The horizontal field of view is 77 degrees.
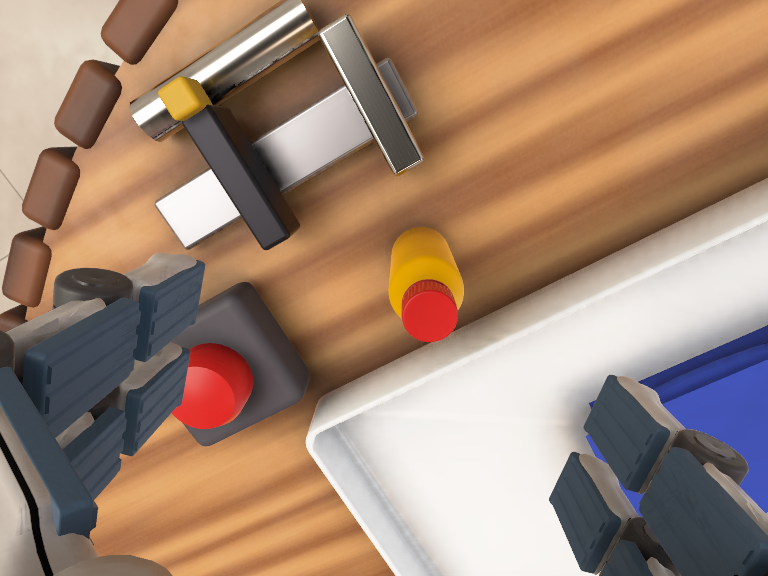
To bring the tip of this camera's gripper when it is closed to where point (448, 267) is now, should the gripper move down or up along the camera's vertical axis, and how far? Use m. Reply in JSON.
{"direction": "up", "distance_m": 0.041}

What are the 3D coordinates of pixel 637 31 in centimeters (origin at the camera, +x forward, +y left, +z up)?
(28.7, -15.2, 15.3)

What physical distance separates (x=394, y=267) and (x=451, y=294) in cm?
4.4

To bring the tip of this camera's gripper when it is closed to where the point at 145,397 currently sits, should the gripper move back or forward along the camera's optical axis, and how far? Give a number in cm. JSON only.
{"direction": "back", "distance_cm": 2.5}

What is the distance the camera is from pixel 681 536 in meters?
0.10

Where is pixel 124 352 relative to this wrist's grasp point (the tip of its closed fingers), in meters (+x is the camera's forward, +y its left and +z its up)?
(-0.045, 0.056, 0.017)

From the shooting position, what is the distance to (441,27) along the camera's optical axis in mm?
290

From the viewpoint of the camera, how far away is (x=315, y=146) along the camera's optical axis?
30.1cm

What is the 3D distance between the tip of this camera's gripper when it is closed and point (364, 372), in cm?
22.0

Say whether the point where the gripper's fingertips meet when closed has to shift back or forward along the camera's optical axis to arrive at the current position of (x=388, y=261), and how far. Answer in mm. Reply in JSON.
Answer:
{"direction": "forward", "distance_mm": 190}

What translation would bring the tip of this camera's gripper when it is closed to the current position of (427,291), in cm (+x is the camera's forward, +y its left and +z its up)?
(7.0, -1.8, 2.9)

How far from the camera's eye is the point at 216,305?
0.31 metres

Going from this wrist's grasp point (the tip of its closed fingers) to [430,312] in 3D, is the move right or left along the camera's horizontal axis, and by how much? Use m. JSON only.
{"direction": "right", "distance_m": 0.020}

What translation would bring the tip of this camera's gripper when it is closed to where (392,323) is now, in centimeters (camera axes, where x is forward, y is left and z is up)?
(20.4, -0.5, 0.4)

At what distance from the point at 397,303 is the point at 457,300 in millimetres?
31

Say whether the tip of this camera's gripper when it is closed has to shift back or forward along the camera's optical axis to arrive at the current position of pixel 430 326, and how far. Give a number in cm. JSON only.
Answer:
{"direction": "forward", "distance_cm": 7.5}

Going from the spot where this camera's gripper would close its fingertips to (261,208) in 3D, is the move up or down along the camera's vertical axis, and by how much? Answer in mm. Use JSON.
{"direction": "up", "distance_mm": 77}

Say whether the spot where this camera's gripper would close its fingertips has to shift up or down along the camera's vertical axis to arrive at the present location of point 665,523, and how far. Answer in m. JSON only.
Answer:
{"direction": "down", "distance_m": 0.021}

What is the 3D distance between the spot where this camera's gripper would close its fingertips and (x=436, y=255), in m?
0.12

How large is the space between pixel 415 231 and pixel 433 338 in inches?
4.22
